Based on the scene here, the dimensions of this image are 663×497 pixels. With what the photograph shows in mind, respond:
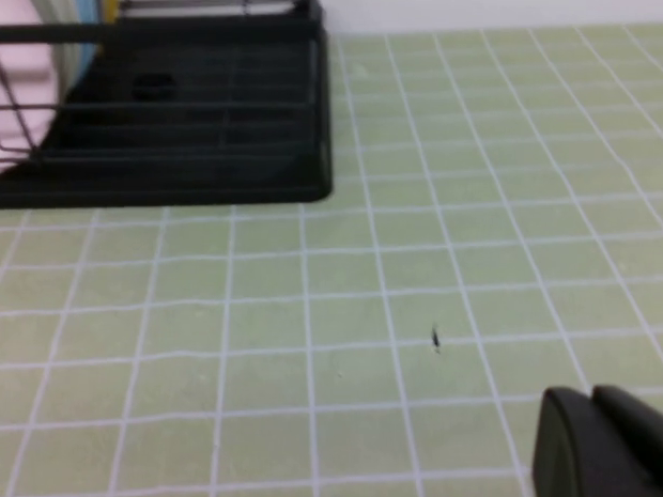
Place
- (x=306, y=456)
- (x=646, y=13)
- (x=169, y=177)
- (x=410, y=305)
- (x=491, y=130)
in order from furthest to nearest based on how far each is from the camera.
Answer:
1. (x=646, y=13)
2. (x=491, y=130)
3. (x=169, y=177)
4. (x=410, y=305)
5. (x=306, y=456)

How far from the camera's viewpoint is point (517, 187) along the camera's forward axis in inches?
17.81

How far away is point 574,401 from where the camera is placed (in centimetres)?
10.7

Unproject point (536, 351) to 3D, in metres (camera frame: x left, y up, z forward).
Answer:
(-0.111, -0.056, 0.354)

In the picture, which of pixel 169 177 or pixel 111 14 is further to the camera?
pixel 111 14

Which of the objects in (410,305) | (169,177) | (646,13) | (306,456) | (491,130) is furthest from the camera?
(646,13)

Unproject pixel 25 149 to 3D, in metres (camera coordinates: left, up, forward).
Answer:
(0.206, 0.067, 0.441)

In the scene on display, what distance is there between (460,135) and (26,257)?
0.313 meters

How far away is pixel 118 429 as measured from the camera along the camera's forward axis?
314 mm

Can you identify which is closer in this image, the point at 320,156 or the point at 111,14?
the point at 320,156

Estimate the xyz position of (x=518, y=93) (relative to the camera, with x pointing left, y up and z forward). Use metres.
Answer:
(-0.153, 0.127, 0.540)

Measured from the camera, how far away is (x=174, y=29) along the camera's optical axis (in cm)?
35.7

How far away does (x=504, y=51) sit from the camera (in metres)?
0.589

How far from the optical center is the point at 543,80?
21.83 inches

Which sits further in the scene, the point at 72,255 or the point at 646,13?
the point at 646,13

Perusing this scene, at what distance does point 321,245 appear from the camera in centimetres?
40.7

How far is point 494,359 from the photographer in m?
0.349

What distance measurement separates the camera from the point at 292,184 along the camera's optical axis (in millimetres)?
432

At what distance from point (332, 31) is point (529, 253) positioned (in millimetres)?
332

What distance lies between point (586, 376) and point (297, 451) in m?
0.157

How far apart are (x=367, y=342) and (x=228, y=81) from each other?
281 mm

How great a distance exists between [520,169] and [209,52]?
283 millimetres

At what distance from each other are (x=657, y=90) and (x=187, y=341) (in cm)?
44.0
